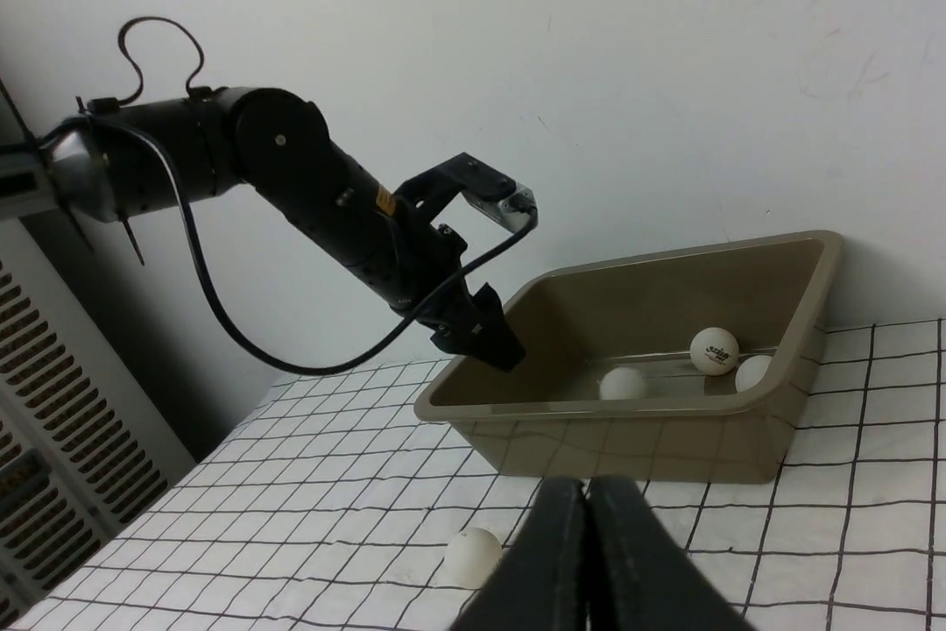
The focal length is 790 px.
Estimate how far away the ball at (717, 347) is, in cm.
65.6
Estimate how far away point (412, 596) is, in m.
0.575
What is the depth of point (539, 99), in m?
0.675
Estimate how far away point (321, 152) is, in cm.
49.7
